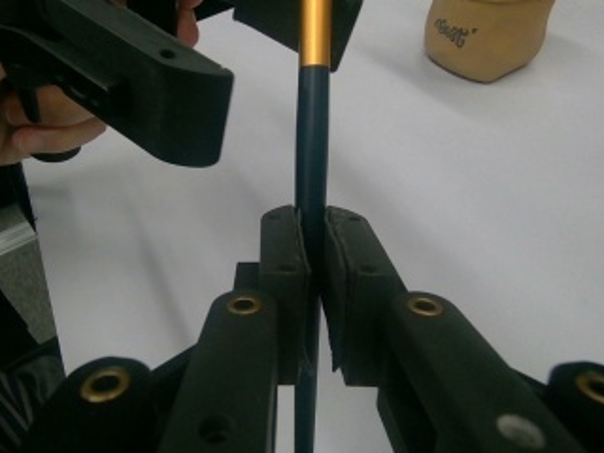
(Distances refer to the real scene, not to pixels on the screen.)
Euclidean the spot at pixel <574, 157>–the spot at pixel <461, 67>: 11 cm
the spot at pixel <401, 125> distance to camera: 29 cm
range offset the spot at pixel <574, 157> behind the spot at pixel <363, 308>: 18 cm
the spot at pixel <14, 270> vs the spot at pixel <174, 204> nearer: The spot at pixel <174, 204>
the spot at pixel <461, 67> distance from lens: 31 cm
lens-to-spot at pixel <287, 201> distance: 26 cm
